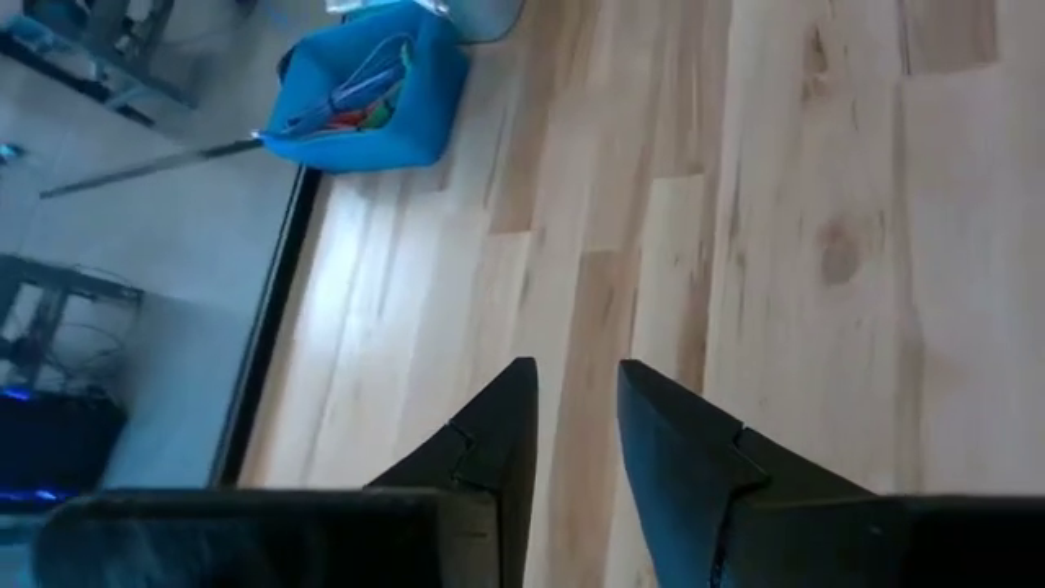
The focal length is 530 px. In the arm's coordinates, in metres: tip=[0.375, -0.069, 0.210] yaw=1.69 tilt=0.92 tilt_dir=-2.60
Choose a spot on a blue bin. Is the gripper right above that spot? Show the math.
Blue bin: pixel (368, 98)
Spot straight below the gripper: (735, 493)
Offset right in the picture ≈ -0.244 m
Offset up in the picture ≈ 0.336 m
Picture right, in the arm's axes = (cos(yaw), sin(yaw)) = (cos(1.69), sin(1.69)) = (-0.119, 0.993)
Picture up, in the arm's axes = (-sin(yaw), cos(yaw)) = (-0.993, -0.119)
Move = offset right × picture right + offset up × picture up = -0.244 × (-0.119, 0.993) + 0.336 × (-0.993, -0.119) = (-0.305, -0.282) m
Target = tip + move = (0.375, -0.069) + (-0.305, -0.282) = (0.070, -0.351) m
Distance to move = √((-0.305)² + (-0.282)²) = 0.415 m
Lined up (within 0.02 m)? 0.415 ≥ 0.02, so no
